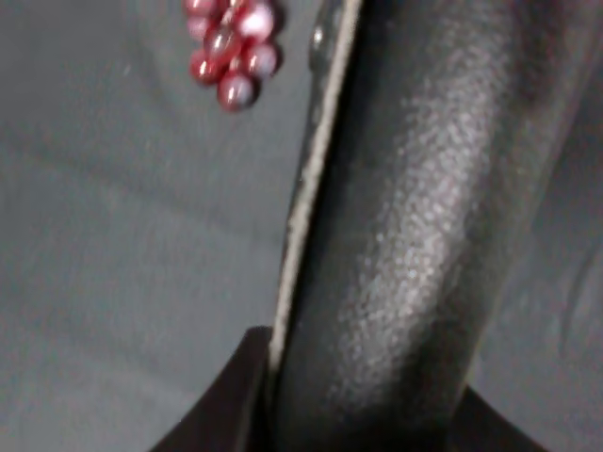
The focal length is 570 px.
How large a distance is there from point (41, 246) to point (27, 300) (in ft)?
0.104

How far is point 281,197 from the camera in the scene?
0.301 meters

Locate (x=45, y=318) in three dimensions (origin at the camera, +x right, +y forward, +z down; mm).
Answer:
(-141, 320, 53)

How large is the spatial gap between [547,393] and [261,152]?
191 mm

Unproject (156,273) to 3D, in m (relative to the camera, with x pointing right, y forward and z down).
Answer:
(-0.078, 0.313, 0.027)

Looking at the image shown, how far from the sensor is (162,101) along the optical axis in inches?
11.99

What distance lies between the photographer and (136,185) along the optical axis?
30.9 cm

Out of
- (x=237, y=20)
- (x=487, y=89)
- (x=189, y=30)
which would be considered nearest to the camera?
(x=487, y=89)

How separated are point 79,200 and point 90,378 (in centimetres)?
9.8

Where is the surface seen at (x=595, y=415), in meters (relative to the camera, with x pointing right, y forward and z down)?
(0.148, 0.290, 0.097)

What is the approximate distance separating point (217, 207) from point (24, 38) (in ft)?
0.451

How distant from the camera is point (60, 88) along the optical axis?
0.309 metres

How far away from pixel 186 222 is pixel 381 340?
0.248 m

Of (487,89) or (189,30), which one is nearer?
(487,89)

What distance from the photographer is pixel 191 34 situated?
300mm

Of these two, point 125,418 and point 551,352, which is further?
point 125,418

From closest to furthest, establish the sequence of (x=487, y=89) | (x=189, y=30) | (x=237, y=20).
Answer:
(x=487, y=89), (x=237, y=20), (x=189, y=30)

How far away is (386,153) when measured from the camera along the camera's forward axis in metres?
0.069

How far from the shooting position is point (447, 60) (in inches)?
2.55

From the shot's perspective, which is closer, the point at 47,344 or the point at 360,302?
the point at 360,302

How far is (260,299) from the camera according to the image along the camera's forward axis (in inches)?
12.18

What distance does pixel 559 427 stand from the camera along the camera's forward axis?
29.2cm

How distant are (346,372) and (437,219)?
23 millimetres
